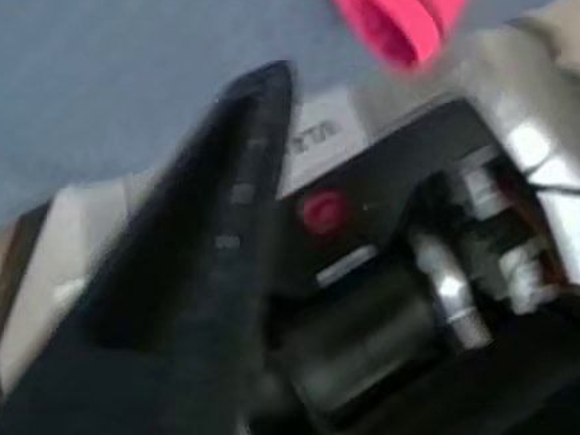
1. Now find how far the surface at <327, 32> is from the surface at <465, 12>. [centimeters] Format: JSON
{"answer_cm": 5.6}
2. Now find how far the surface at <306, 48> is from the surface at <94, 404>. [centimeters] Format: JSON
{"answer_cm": 16.1}
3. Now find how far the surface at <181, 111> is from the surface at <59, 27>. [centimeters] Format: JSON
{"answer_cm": 3.8}
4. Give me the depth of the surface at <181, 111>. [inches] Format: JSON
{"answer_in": 8.5}
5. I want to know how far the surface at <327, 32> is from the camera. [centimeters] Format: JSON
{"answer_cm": 22.7}
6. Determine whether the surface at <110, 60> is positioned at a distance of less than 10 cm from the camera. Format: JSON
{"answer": false}
